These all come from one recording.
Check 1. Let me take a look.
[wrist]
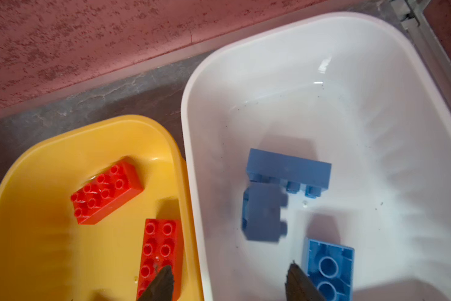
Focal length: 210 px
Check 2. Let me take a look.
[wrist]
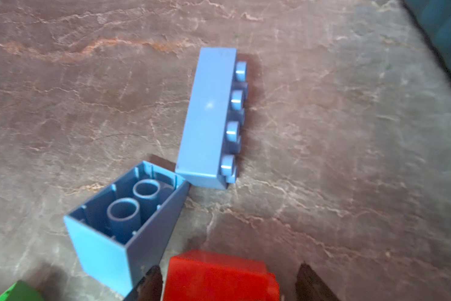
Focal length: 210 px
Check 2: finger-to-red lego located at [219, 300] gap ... 2cm
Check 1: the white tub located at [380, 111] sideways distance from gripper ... right: 13cm
